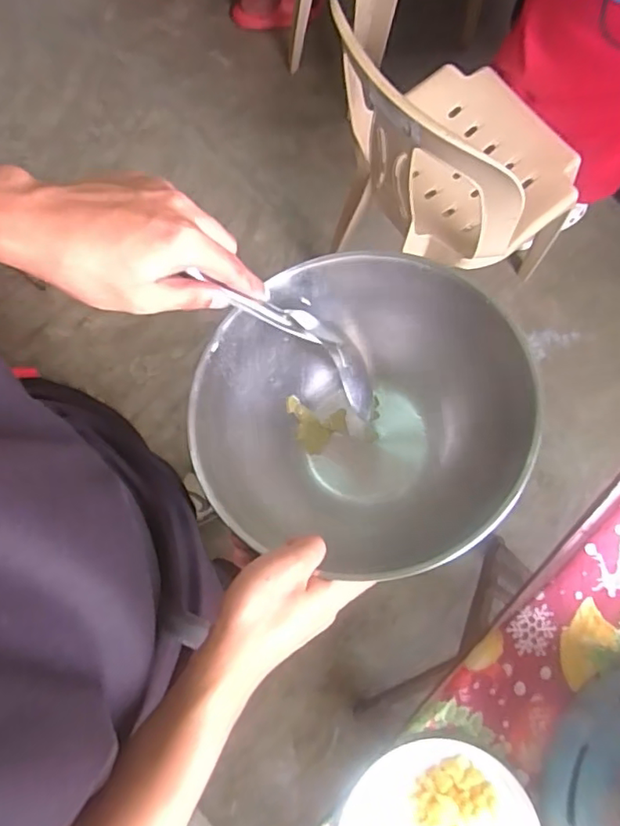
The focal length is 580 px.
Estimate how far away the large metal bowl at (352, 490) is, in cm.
44.9
